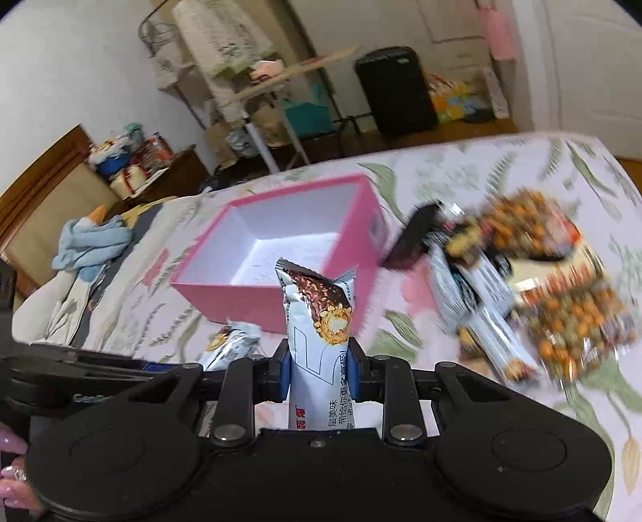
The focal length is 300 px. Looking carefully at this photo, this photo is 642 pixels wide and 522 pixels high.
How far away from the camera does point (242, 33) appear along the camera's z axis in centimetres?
129.4

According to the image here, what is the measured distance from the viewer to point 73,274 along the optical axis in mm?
861

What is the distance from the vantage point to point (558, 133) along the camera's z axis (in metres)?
0.462

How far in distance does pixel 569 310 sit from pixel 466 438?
288mm

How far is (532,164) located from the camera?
432 mm

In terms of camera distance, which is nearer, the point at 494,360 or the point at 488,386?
the point at 488,386

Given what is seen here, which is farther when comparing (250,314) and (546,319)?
(250,314)

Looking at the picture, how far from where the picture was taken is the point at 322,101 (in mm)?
1604

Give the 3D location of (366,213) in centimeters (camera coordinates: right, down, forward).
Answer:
(6.1, -8.2, 37.2)

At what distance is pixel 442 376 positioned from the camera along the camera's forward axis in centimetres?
8.3

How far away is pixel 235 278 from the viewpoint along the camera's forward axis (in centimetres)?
55.9

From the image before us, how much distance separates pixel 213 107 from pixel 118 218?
3.825 ft

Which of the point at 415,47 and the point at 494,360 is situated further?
the point at 415,47

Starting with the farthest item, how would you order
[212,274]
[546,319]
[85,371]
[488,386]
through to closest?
[212,274] > [546,319] > [85,371] > [488,386]

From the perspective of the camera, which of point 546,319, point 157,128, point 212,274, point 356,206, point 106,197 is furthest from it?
point 157,128

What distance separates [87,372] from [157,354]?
460 mm

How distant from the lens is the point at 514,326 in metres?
0.270

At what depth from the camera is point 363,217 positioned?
1.190 ft

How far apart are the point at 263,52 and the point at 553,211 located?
1.820 meters

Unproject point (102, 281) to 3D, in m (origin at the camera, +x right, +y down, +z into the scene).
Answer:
(-0.789, 0.010, 0.894)

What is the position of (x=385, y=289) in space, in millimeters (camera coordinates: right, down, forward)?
(87, 14, 385)

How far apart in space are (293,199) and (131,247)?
82.3 cm

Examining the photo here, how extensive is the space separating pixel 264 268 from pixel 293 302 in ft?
1.427
